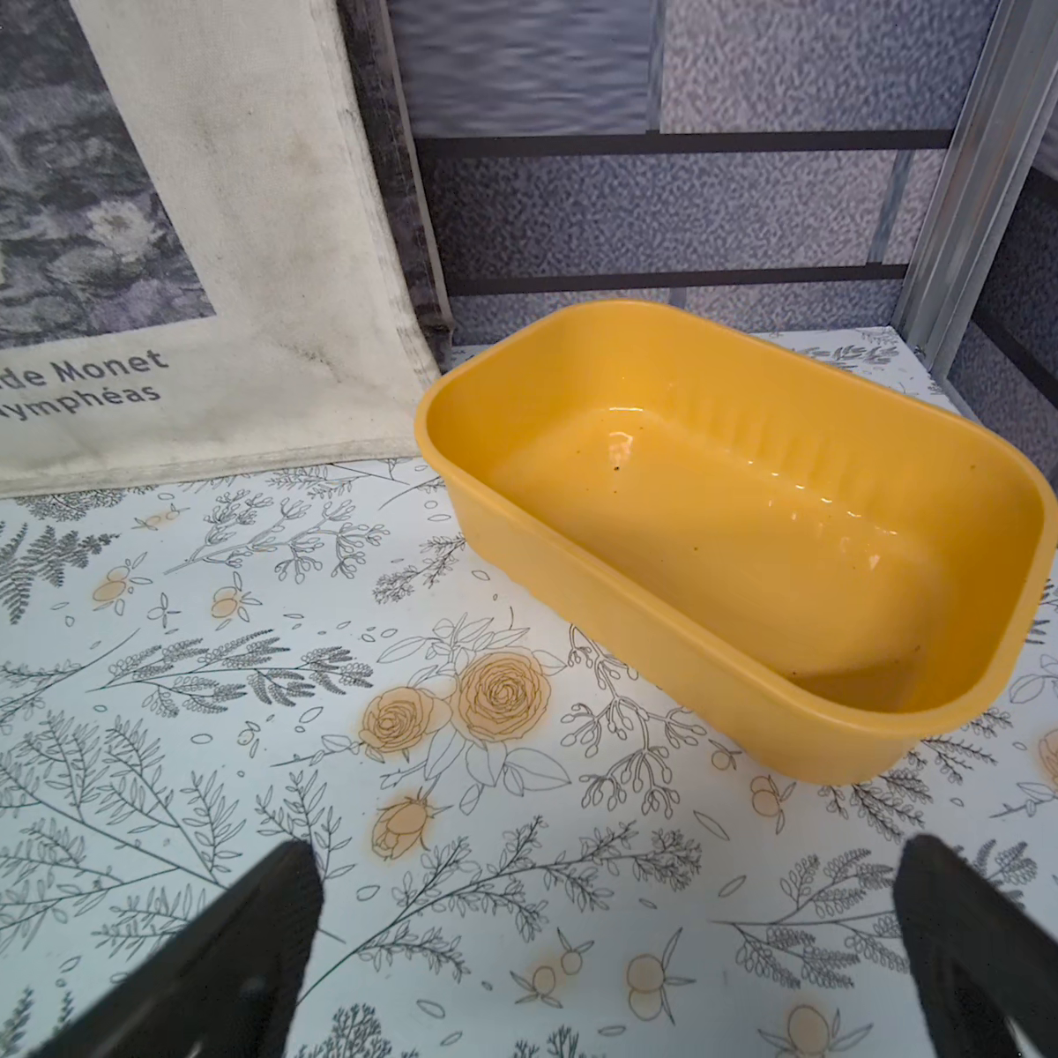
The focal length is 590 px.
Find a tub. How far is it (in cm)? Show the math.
Position in the image: (661, 668)
Endpoints: (416, 417), (1020, 653)
Size in pixels = √((1020 − 416)² + (653 − 417)²) = 648 px
Physical size ≈ 23.0 cm
Distance = focal length × physical size / size in pixels = 590 × 23.0 / 648 = 20.9 cm
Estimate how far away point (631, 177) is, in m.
0.399
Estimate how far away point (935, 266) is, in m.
0.444
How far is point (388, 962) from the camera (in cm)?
18.0
